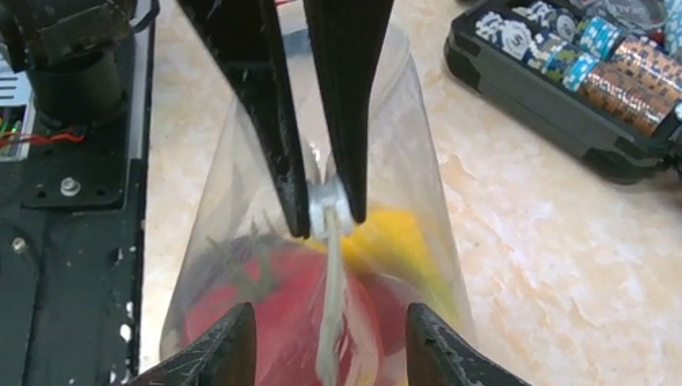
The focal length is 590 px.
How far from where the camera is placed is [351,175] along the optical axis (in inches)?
5.22

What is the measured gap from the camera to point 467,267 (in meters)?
0.43

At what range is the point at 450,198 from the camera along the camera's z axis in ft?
1.54

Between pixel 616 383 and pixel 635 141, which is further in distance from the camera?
pixel 635 141

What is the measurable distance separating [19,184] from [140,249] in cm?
10.2

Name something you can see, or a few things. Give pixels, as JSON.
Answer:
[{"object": "zipper strip", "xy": [328, 301]}]

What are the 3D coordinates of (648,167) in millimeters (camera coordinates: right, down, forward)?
(248, -20, 471)

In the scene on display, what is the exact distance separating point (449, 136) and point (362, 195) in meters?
0.39

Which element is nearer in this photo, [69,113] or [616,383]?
[616,383]

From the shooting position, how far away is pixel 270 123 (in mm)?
118

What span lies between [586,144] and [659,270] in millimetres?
117

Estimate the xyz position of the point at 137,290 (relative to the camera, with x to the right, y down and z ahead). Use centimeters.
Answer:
(-13.8, 6.7, 39.5)

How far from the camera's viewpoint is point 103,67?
433 mm

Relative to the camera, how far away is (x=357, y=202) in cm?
13.8

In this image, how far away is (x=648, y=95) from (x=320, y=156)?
416mm

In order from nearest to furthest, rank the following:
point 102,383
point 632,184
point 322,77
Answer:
point 322,77
point 102,383
point 632,184

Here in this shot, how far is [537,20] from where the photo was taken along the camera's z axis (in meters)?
0.54

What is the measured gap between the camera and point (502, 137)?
1.698ft
